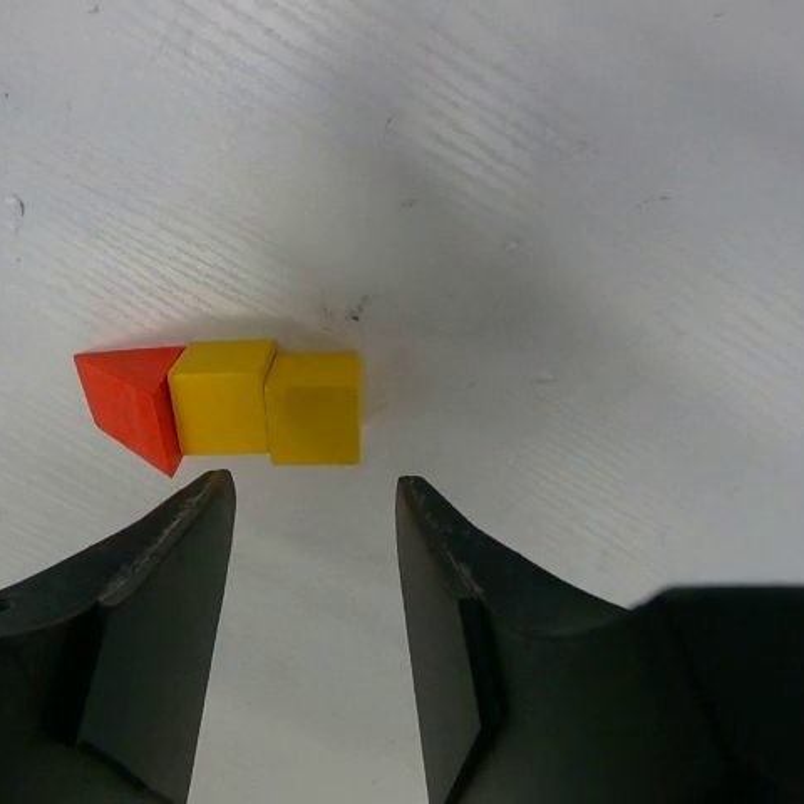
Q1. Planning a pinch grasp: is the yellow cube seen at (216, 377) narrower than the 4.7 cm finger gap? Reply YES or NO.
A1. YES

